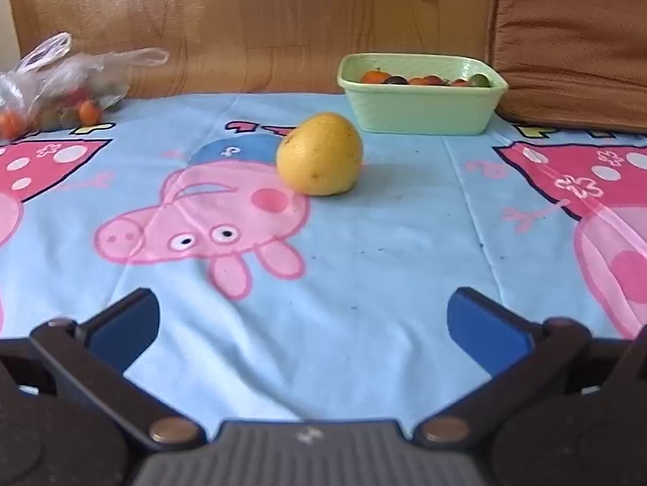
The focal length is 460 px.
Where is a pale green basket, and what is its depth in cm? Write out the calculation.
Position in the image: (422, 109)
Opposite edges: (343, 92), (501, 97)
Span in pixels = sqrt((501 - 343)^2 + (97 - 92)^2) = 158 px
True span ≈ 15.3 cm
Distance from the camera = focal length * true span / span in pixels = 460 * 15.3 / 158 = 44.5 cm
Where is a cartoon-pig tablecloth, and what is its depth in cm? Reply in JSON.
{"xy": [391, 231], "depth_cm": 30.8}
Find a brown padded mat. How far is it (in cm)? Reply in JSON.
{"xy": [601, 32], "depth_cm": 51.5}
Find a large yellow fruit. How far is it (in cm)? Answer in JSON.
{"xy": [320, 154], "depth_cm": 32.0}
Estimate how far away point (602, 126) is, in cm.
42.7
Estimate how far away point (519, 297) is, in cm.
24.4
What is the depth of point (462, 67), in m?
0.541
